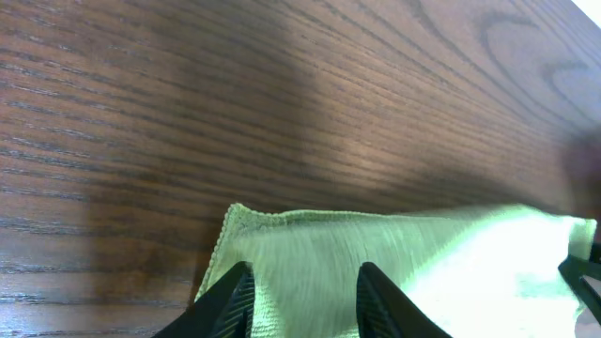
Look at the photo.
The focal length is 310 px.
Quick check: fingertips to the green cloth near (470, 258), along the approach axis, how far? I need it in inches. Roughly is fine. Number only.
3
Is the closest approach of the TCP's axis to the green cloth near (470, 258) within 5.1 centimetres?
no
